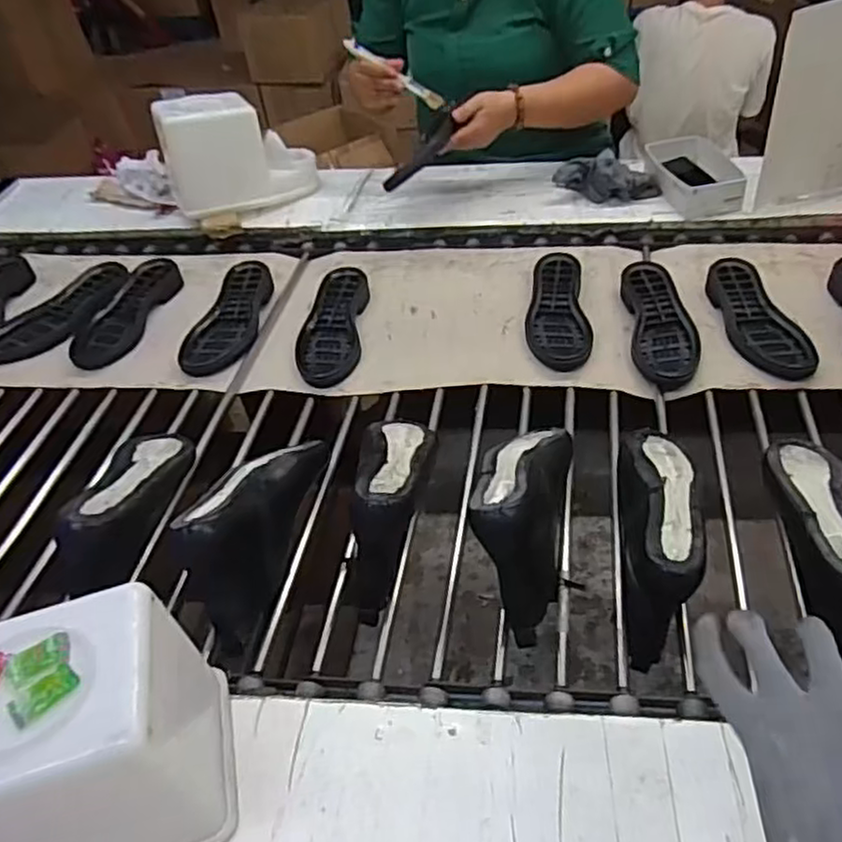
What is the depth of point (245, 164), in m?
1.15
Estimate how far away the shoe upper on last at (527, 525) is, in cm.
69.5
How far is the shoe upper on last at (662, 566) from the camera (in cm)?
70.9
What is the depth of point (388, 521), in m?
0.68
